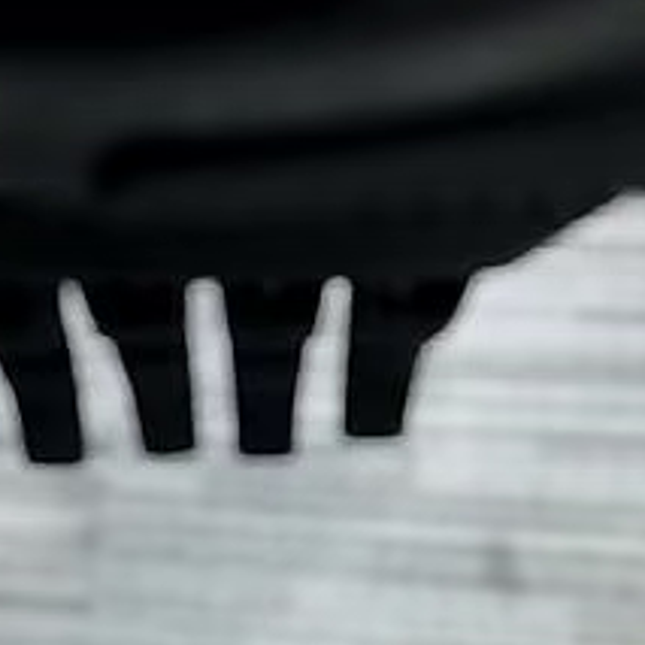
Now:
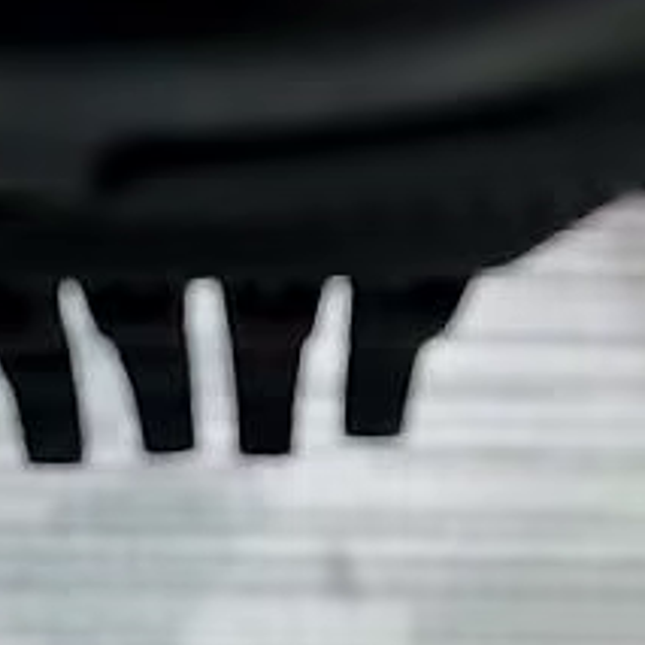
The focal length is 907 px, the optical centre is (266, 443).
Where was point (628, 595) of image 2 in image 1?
out of view
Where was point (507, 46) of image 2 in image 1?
on the gripper
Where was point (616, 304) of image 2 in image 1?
out of view
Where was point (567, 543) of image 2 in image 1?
out of view
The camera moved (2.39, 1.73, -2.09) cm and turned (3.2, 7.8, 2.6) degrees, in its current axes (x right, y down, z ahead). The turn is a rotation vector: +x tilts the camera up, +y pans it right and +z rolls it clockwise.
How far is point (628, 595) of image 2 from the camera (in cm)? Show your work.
In image 1: out of view, so can't triangulate
Estimated depth ≈ 58.4 cm
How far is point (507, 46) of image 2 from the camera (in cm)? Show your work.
In image 1: it moves with the camera, so can't triangulate
Estimated depth ≈ 5.5 cm
